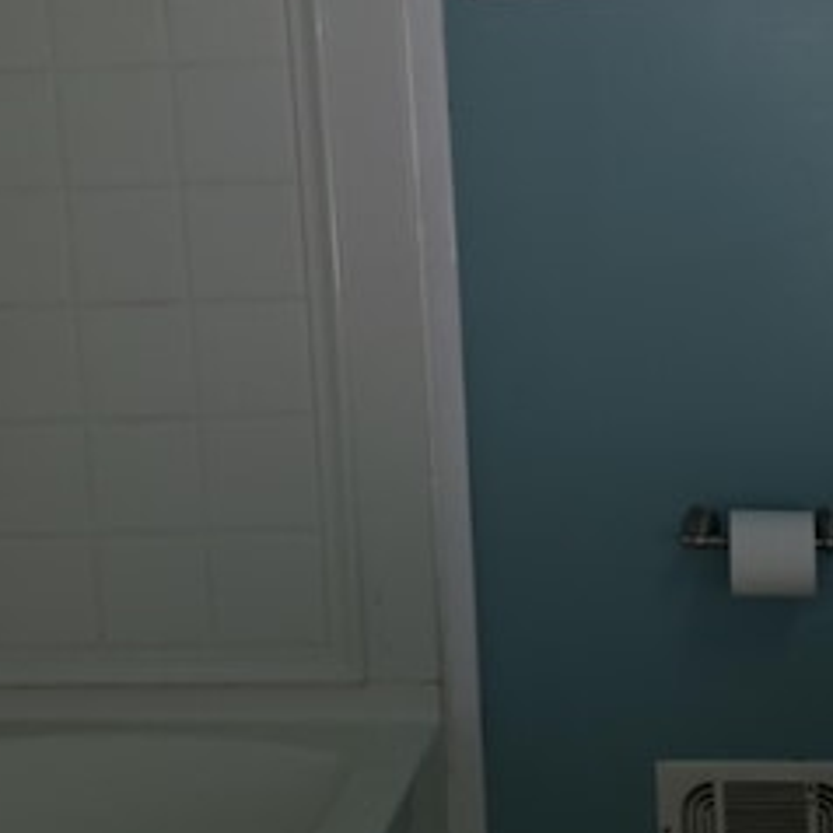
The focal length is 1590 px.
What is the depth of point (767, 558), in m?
2.146
